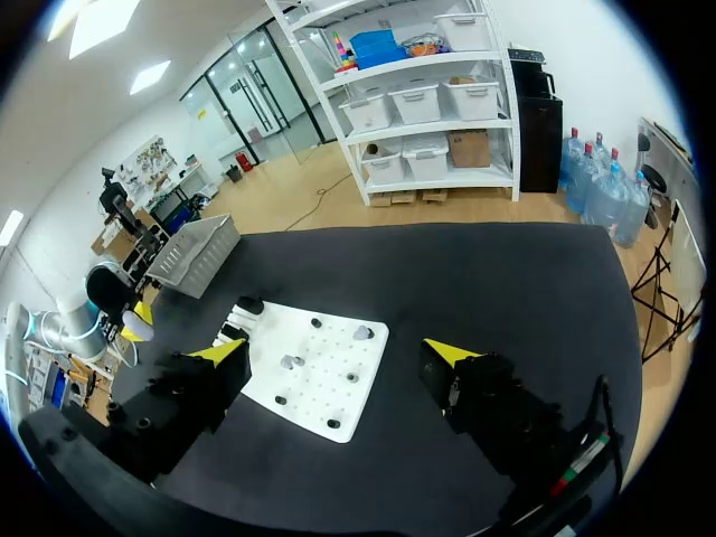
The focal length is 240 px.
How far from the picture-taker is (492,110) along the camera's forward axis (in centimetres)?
90.8

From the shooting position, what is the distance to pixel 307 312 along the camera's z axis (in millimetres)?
350

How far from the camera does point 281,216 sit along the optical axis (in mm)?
2239

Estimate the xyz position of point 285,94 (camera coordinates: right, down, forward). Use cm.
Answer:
(-85.8, -247.2, 280.1)

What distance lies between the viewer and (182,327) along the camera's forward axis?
45.9cm

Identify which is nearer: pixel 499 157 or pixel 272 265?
pixel 272 265

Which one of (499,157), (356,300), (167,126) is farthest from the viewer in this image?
(167,126)

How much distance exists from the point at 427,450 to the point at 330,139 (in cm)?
378.5

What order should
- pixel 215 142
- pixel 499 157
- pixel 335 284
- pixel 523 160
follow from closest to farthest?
pixel 335 284
pixel 523 160
pixel 499 157
pixel 215 142

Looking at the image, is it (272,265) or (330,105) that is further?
(330,105)

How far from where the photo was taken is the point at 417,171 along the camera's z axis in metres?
1.449

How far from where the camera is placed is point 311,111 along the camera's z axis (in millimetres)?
2984

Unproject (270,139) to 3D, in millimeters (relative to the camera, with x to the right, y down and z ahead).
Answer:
(-1277, -2118, 3588)

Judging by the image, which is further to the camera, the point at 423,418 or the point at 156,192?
the point at 156,192

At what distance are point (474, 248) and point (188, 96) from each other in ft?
16.899

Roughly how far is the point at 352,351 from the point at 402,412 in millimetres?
99

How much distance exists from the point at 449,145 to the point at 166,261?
5.579 ft

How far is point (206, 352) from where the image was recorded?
7.8 cm

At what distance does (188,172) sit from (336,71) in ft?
11.636

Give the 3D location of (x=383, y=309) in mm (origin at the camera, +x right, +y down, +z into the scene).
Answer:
(53, 65, 311)

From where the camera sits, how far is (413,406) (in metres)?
0.212

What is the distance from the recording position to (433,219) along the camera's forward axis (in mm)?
1458

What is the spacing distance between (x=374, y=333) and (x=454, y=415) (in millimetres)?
223
